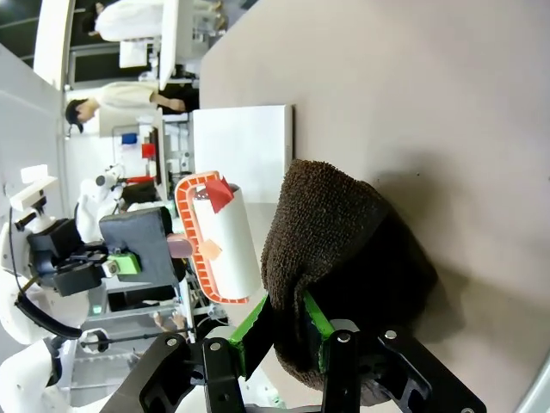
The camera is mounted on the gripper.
Is the separation between point 420,391 and the camera under 17 cm?

Yep.

I want to know how far point 271,251 is from the camera. In cm, please.

13.8 cm.

So how much further back is point 163,76 than point 492,357, then (cm)?

139.9 cm.

Less than 5.8 cm between the lens and point 504,224?

Nope.

Which of these two is further from the camera: point 202,123, point 365,161?

Point 202,123.

If I drew a straight line from point 420,391 to point 271,251, how long would it be (cm)?

8.5 cm.

